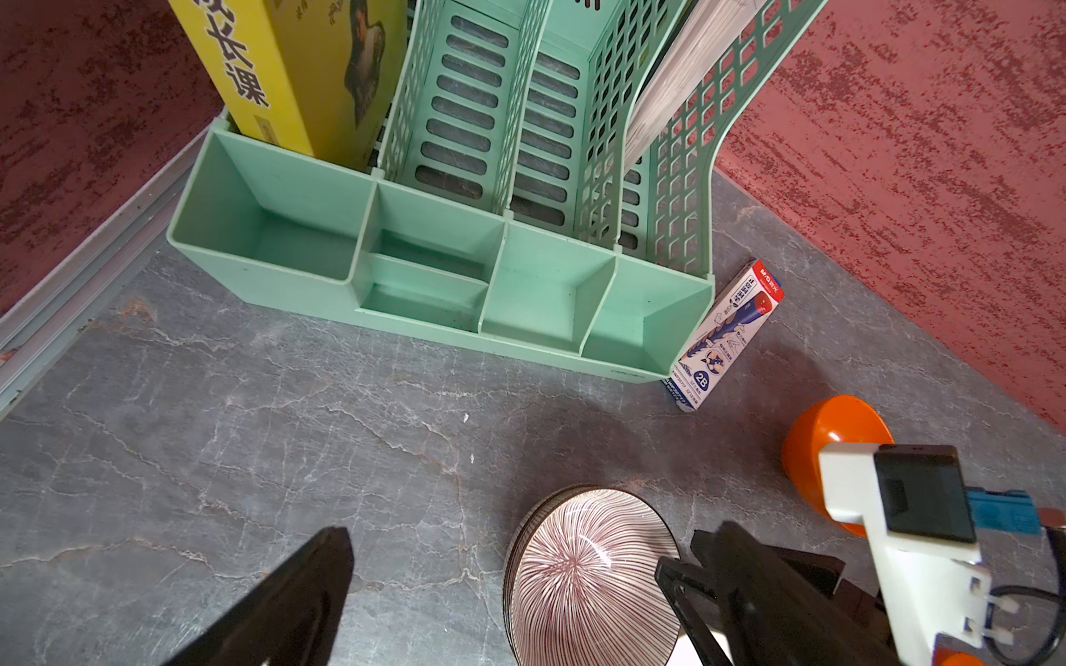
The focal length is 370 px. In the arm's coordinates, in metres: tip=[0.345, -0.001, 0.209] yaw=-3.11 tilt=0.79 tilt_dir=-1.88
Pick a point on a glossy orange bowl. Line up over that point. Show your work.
Glossy orange bowl: pixel (841, 419)
Where the gripper would land: (443, 476)
Offset right in the image ≈ 0.368 m
Offset up in the image ≈ 0.039 m
Image right, in the arm's axes = (cos(yaw), sin(yaw)) = (cos(-3.11), sin(-3.11)) = (-1.000, -0.032)
Image up, in the arm's axes = (-sin(yaw), cos(yaw)) = (0.032, -1.000)
Move = offset right · image right + offset up · image up = 0.368 · (-1.000, -0.032) + 0.039 · (0.032, -1.000) = (-0.367, -0.051) m
New position = tip + move = (0.345, -0.001) + (-0.367, -0.051) = (-0.022, -0.052) m
Distance to move = √((-0.367)² + (-0.051)²) = 0.371 m
Already lined up (within 0.02 m)? 0.371 ≥ 0.02, so no
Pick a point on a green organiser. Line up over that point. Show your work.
Green organiser: pixel (497, 243)
Where the gripper would land: (443, 476)
Offset right in the image ≈ 0.018 m
Offset up in the image ≈ 0.140 m
Image right, in the arm's axes = (cos(yaw), sin(yaw)) = (cos(-3.11), sin(-3.11)) = (-1.000, -0.032)
Image up, in the arm's axes = (-sin(yaw), cos(yaw)) = (0.032, -1.000)
Move = offset right · image right + offset up · image up = 0.018 · (-1.000, -0.032) + 0.140 · (0.032, -1.000) = (-0.014, -0.141) m
New position = tip + move = (0.345, -0.001) + (-0.014, -0.141) = (0.331, -0.142) m
Distance to move = √((-0.014)² + (-0.141)²) = 0.142 m
Already lined up (within 0.02 m)? 0.142 ≥ 0.02, so no
